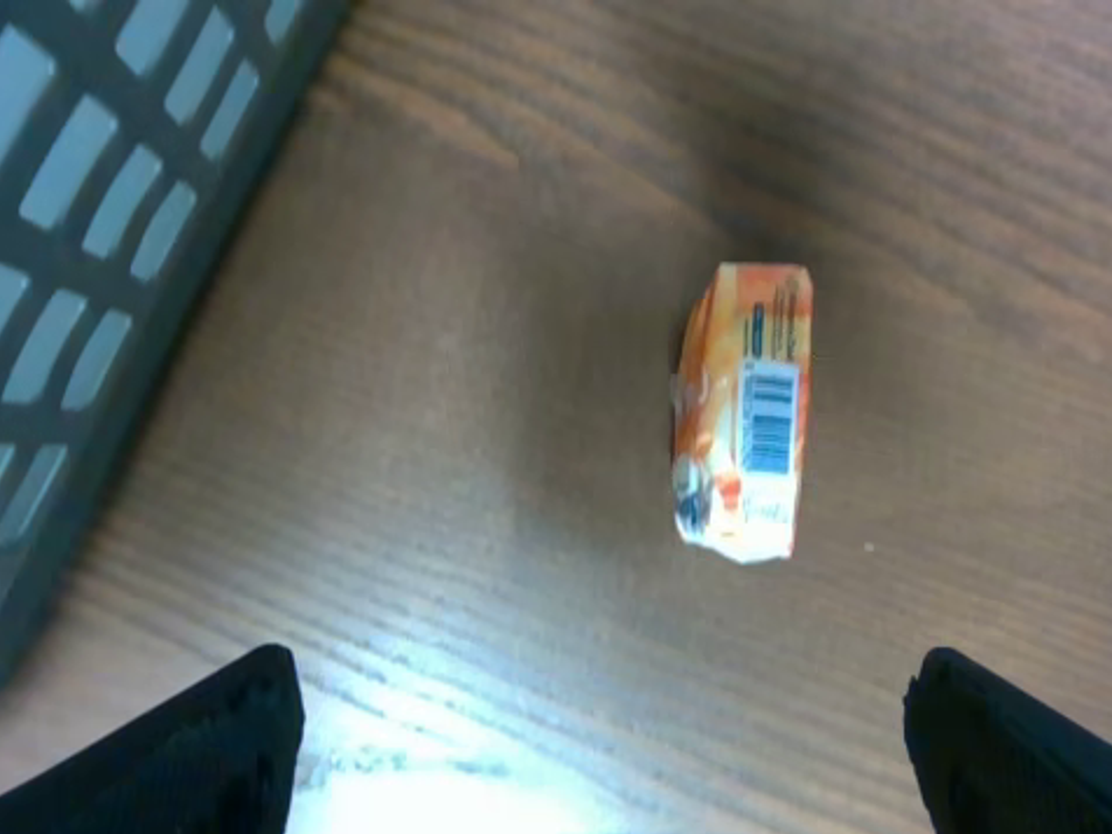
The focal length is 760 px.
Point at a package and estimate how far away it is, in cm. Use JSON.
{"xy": [741, 388], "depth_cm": 19.4}
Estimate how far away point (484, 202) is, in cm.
25.2
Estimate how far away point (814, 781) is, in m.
0.239
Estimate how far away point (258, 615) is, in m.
0.237
